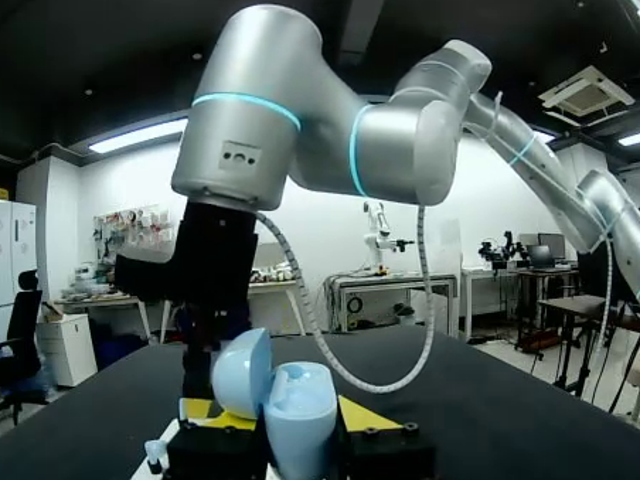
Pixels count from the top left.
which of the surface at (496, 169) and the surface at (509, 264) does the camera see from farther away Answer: surface at (496, 169)
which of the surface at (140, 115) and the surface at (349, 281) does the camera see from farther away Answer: surface at (140, 115)
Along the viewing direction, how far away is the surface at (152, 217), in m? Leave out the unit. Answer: 2.97
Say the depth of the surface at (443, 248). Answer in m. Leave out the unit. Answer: 2.93
